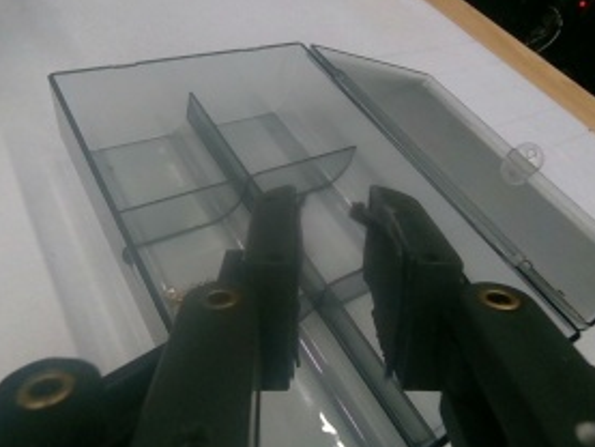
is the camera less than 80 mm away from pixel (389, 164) no
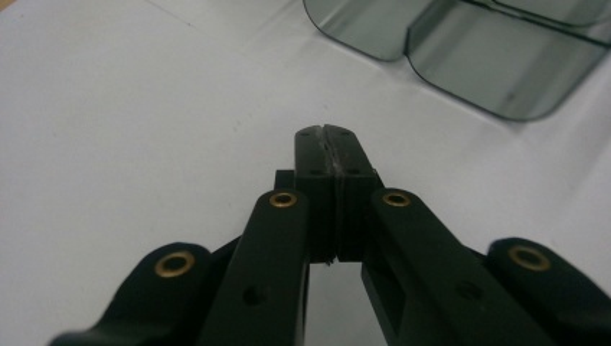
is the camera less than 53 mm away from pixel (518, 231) no
